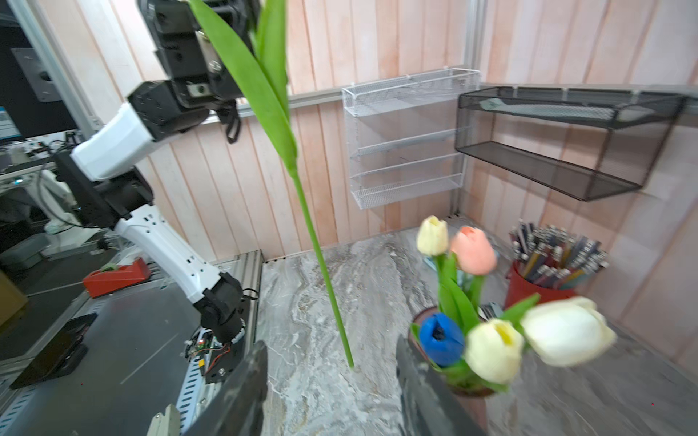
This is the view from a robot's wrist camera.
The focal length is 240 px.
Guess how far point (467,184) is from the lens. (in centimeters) 83.9
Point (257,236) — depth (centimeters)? 84.5
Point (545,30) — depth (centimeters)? 51.9
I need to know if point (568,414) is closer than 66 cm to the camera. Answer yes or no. yes
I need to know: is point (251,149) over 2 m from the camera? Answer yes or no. no
